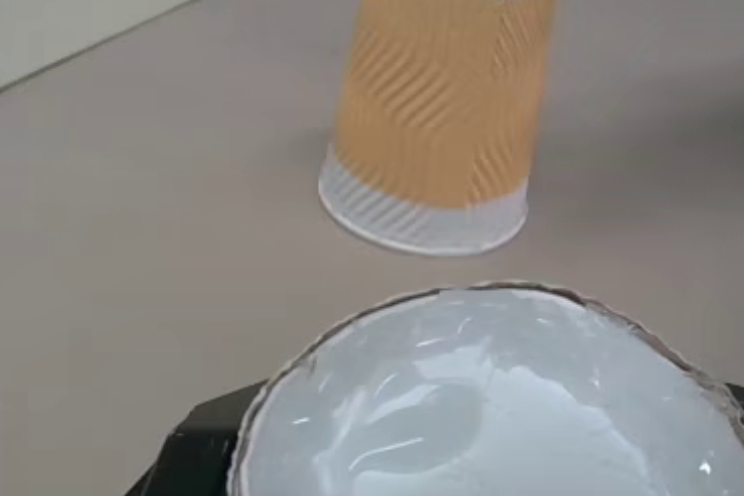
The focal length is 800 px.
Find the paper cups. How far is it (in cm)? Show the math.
Position in the image: (444, 81)
Endpoints: (345, 62), (542, 106)
Size in pixels = √((542 − 345)² + (106 − 62)²) = 202 px
Physical size ≈ 6.0 cm
Distance from the camera = focal length × physical size ÷ size in pixels = 800 × 6.0 ÷ 202 = 23.8 cm
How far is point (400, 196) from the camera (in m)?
0.243
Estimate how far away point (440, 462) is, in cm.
6.8
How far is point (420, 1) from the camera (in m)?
0.210
